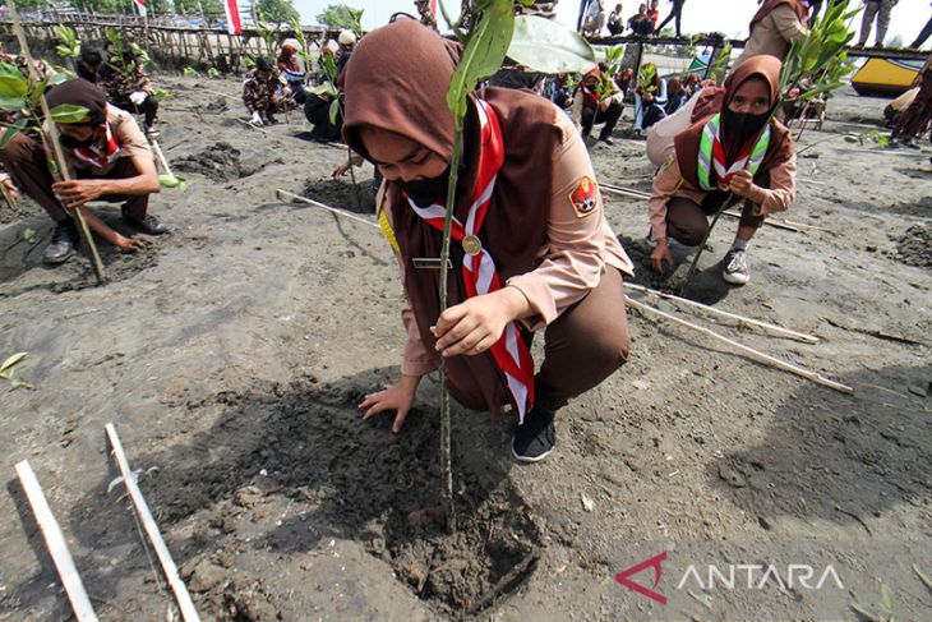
<question>Depth estimate for the bamboo stake at (x=747, y=350), please.</question>
<answer>~1.74 m</answer>
<question>Range to the brown uniform shirt at (x=558, y=257)?</question>
<answer>~1.12 m</answer>
<question>quick q: the red and white neckerchief at (x=483, y=261) under 0.7 m from the cam? Yes or no?</question>
<answer>no</answer>
<question>Would you say the spot at (x=414, y=266) sits under 1.7 m away from the camera? Yes or no?</question>
<answer>yes</answer>
<question>Could you estimate how far the brown uniform trousers at (x=575, y=349) is from the camera?</question>
<answer>~1.18 m</answer>
